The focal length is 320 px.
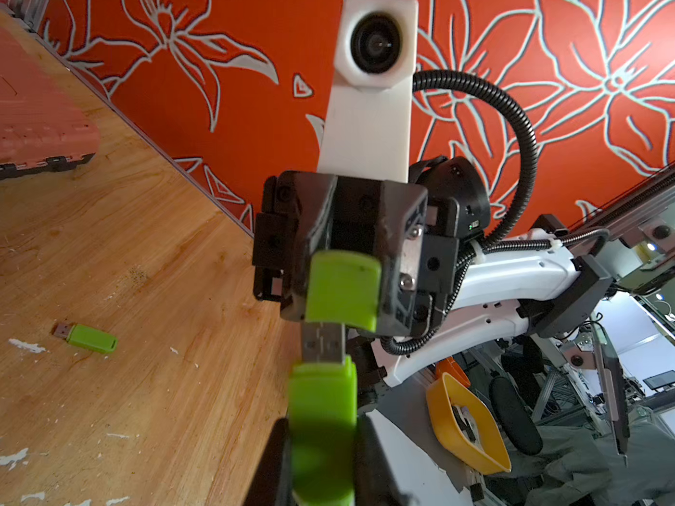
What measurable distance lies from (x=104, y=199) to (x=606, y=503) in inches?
114.85

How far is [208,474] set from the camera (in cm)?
35.0

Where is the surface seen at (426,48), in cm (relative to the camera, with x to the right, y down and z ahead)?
(15.2, -32.8, 55.7)

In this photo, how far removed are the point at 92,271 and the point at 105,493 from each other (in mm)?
223

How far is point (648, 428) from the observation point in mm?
2029

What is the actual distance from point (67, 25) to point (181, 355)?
0.629 meters

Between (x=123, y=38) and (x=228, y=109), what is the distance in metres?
0.218

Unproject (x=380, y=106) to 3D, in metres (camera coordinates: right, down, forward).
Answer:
(0.022, -0.072, 0.169)

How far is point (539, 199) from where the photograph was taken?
26.09 inches

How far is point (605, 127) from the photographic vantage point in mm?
592

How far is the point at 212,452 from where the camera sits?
1.204 ft

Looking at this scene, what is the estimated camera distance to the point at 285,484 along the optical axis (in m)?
0.075

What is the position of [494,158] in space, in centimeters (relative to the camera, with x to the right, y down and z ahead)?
(30.1, -17.1, 63.5)

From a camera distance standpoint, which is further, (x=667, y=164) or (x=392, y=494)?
(x=667, y=164)

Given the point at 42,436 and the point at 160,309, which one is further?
the point at 160,309

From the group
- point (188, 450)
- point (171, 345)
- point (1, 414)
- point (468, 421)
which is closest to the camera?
point (1, 414)

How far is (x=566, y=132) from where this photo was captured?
0.601 metres

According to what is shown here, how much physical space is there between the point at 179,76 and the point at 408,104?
60.9 cm

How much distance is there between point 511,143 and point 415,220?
58.6 cm

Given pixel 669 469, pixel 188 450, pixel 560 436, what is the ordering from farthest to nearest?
pixel 560 436, pixel 669 469, pixel 188 450

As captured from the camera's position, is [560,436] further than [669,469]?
Yes

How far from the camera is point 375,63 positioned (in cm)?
15.7

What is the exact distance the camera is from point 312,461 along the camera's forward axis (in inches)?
3.36
